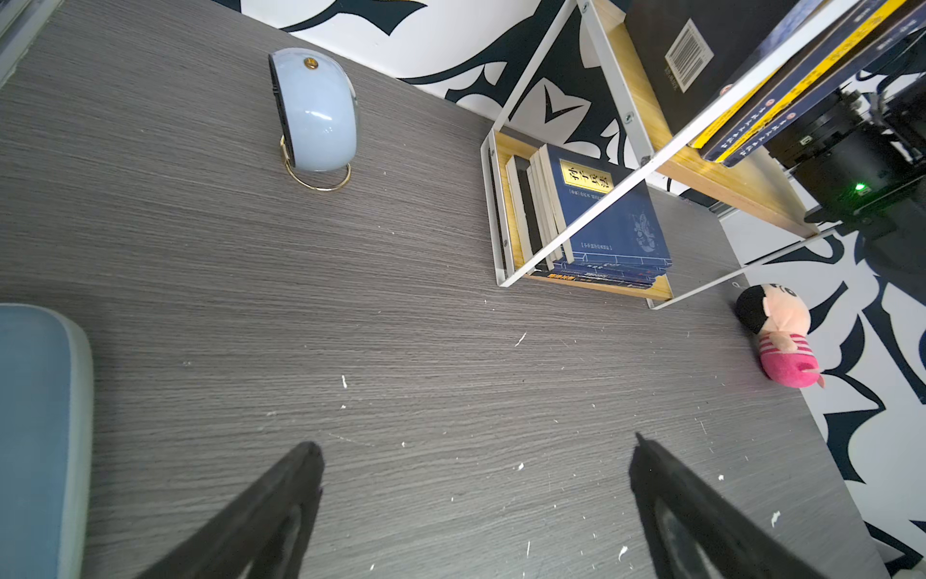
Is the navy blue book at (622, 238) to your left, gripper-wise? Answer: No
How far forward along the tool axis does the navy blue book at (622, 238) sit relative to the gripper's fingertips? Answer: Roughly 29.4 centimeters.
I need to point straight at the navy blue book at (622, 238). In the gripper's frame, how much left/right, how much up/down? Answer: 17.6 centimeters to the right and 4.4 centimeters down.
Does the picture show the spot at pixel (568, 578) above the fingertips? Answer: No.
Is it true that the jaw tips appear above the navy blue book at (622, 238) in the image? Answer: No.
